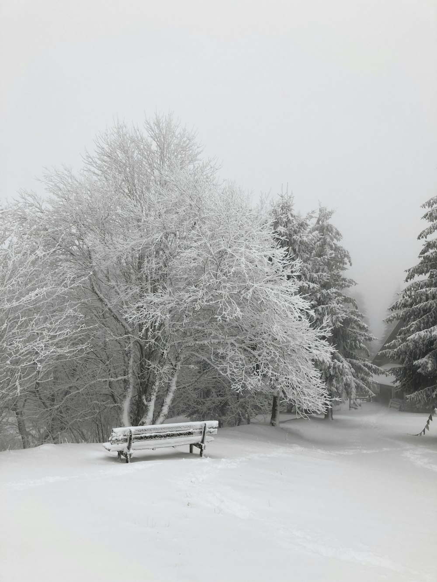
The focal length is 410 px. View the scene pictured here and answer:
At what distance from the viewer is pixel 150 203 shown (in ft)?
39.2

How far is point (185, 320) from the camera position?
36.7 ft

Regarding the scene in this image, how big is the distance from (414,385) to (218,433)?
8.29 meters

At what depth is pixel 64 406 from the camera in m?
14.4

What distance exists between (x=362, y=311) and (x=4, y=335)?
107 ft

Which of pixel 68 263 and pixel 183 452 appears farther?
pixel 68 263

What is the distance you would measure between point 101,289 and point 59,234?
2125mm

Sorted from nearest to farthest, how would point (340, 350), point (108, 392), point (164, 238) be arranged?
point (164, 238) < point (108, 392) < point (340, 350)

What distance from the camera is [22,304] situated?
9625 millimetres

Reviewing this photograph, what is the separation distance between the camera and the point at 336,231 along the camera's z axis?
68.6 feet

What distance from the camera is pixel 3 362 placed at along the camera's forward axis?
8953 millimetres

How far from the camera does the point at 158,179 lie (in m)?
13.2

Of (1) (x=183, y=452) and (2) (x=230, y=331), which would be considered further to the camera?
(2) (x=230, y=331)

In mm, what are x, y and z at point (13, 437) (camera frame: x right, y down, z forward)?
(-8055, 5777, 16109)

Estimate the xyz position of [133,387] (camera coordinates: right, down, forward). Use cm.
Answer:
(-261, 297, 1265)

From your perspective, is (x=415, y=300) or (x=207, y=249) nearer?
(x=207, y=249)

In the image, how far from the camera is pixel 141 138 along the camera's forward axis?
1339cm

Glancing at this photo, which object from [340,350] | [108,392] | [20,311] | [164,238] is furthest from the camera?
[340,350]

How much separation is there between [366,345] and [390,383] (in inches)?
220

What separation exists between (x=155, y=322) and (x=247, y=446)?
4331 mm

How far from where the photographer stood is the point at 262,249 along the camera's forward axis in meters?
11.2

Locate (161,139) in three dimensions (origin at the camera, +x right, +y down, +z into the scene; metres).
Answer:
(-1.91, -5.05, 13.63)

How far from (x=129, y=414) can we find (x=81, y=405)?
3897 millimetres
